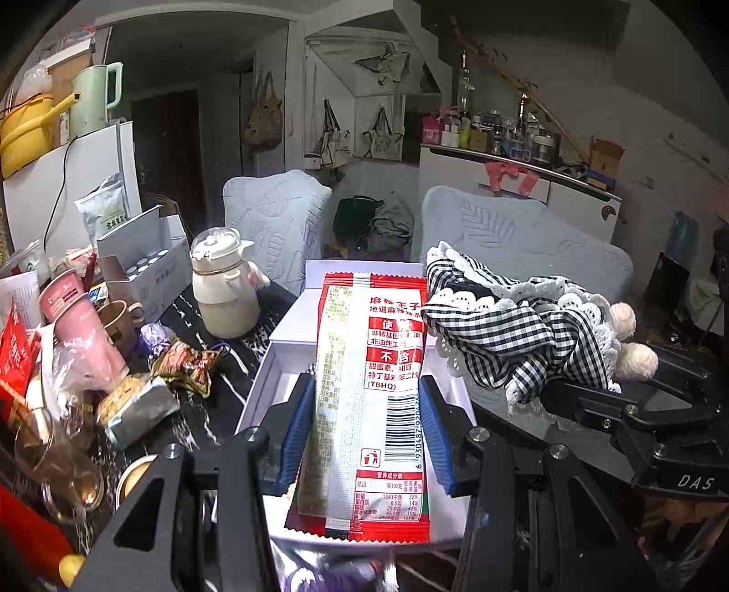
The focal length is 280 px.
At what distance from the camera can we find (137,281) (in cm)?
36.9

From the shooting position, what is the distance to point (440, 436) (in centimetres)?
8.1

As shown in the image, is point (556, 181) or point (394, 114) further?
point (394, 114)

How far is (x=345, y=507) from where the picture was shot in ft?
0.29

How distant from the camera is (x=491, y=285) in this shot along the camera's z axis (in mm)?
111

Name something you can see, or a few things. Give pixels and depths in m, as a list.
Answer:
- black-and-white gingham plush (514,328): 0.099 m
- open white box (291,328): 0.357 m
- cream kettle (225,285): 0.350 m
- red-and-white snack packet (371,400): 0.113 m

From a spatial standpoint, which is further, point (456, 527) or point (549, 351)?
point (456, 527)

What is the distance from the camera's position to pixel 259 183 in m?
0.66

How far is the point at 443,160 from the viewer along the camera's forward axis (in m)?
1.40

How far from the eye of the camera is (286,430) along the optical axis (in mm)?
81

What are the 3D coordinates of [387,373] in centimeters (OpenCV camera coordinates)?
(1.0, 2.9, 12.0)

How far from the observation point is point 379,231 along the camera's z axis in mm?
1960

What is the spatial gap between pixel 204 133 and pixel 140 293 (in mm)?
3518

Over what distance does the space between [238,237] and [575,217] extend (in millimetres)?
1440

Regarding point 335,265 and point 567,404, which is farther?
point 335,265

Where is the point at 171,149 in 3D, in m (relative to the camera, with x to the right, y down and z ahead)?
(-2.367, -1.954, 2.411)

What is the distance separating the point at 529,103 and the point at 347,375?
193.9 cm
